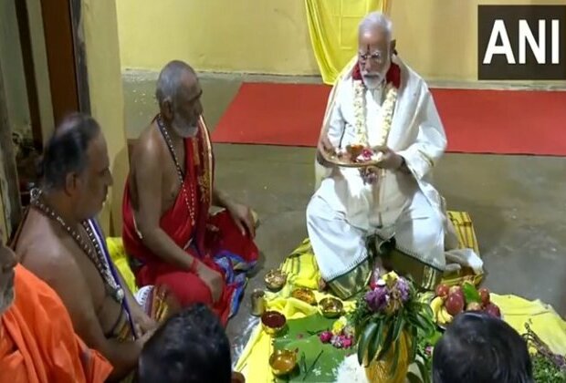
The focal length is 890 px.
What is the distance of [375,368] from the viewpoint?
2.81 m

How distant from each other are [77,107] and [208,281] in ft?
2.97

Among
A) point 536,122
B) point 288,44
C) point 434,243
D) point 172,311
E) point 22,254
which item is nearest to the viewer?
point 22,254

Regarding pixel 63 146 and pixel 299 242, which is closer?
pixel 63 146

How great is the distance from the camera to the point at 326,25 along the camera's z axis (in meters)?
7.00

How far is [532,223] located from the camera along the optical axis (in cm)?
458

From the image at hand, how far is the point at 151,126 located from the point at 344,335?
1.13 meters

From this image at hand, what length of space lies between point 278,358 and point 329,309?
459 millimetres

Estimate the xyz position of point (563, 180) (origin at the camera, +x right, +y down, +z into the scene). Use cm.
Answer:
(160, -7, 511)

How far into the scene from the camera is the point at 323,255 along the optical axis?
3883 millimetres

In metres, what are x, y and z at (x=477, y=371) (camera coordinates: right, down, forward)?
(0.37, 0.34, 1.71)

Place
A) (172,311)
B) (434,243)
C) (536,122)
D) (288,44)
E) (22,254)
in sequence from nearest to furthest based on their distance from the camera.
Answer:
(22,254) → (172,311) → (434,243) → (536,122) → (288,44)

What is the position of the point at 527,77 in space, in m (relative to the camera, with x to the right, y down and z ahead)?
(1.89, -0.89, 6.90)

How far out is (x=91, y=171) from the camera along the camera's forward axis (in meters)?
2.63

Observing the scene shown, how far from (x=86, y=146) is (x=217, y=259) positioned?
4.47 feet

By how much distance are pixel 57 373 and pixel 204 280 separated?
3.71 ft

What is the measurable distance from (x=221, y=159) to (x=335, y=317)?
219 cm

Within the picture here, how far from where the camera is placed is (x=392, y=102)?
3850mm

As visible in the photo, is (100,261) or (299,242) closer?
(100,261)

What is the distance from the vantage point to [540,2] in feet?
22.2

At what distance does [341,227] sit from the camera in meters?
3.88

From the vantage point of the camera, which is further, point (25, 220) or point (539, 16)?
point (539, 16)

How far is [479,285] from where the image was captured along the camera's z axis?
3.96 meters
